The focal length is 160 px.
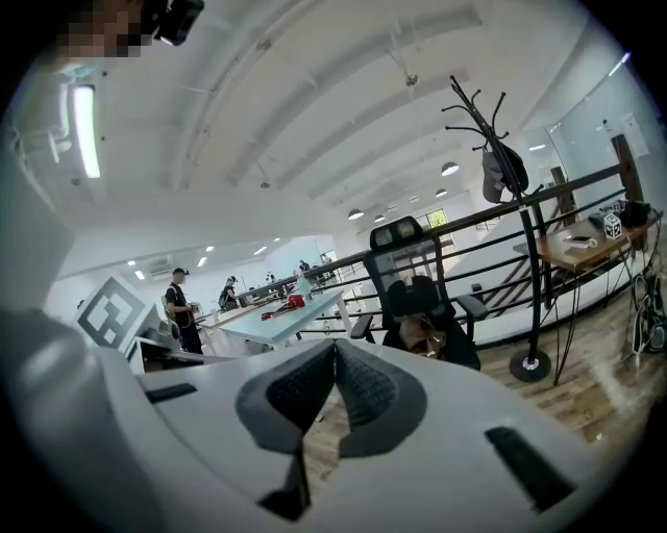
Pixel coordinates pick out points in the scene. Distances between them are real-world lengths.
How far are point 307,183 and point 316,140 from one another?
5.288 ft

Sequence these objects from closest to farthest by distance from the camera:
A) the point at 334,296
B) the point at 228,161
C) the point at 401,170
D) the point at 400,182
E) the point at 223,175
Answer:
the point at 334,296, the point at 228,161, the point at 223,175, the point at 401,170, the point at 400,182

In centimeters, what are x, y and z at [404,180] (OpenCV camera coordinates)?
(240.9, -279.6, 470.2)

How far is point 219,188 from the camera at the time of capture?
299.9cm

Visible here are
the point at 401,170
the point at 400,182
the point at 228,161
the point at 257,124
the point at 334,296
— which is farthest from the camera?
the point at 400,182

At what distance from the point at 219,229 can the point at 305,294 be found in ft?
10.97

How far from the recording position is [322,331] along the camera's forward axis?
1800 mm

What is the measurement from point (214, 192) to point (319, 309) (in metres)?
3.76

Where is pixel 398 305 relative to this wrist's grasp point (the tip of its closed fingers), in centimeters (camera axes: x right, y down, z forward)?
(42.5, 22.2, 84.6)

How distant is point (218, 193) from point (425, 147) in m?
5.45

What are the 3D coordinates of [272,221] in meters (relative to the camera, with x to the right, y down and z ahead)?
(-1.771, -1.211, 4.296)

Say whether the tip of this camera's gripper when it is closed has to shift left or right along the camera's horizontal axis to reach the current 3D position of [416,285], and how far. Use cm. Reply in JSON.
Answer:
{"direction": "right", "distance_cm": 52.3}

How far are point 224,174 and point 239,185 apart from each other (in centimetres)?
47.2

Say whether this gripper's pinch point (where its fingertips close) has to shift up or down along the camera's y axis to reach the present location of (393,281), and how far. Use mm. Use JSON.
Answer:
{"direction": "down", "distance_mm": 69}

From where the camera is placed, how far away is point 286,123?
6.967ft

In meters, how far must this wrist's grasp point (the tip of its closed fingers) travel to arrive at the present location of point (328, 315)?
1.73

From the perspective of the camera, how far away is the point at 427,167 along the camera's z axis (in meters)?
4.03

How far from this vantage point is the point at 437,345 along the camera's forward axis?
24.16 inches

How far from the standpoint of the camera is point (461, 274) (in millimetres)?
972

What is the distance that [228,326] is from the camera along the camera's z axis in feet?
4.30

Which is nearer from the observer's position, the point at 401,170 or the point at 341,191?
the point at 401,170

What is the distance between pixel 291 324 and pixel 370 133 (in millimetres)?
4167

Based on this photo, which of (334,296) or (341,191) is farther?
(341,191)

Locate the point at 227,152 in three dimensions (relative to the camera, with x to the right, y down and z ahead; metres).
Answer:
(-2.042, -2.133, 2.312)

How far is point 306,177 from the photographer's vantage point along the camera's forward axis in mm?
4180

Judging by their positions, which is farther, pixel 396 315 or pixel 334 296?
pixel 334 296

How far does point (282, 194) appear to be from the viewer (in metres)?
4.42
